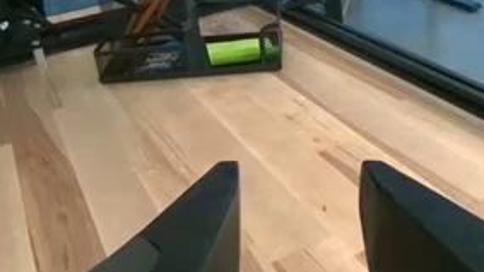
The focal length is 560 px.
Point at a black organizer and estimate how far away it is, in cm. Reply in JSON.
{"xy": [163, 53], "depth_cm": 61.5}
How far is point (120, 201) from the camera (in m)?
0.411
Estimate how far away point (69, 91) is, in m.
0.595
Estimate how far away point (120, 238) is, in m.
0.373
